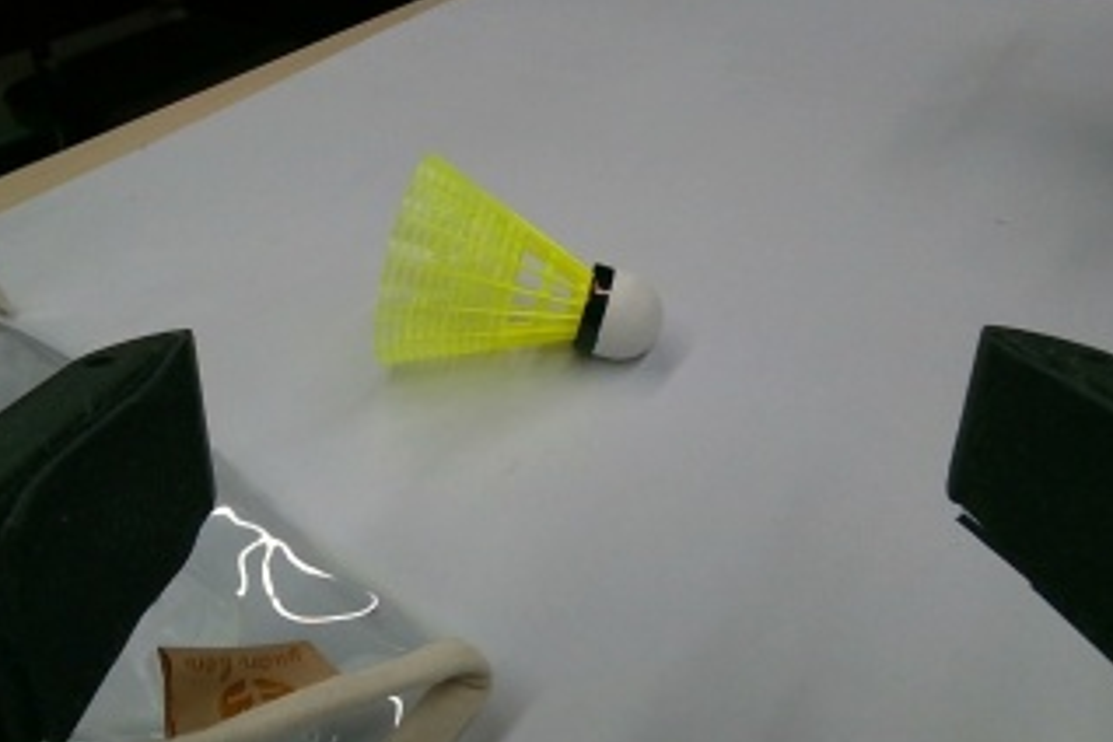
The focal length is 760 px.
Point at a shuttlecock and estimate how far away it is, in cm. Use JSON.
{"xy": [488, 292], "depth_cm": 21.2}
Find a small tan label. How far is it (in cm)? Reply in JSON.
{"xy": [222, 680], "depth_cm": 13.3}
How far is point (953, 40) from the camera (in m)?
0.412
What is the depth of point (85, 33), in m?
1.279
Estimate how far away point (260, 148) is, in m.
0.374
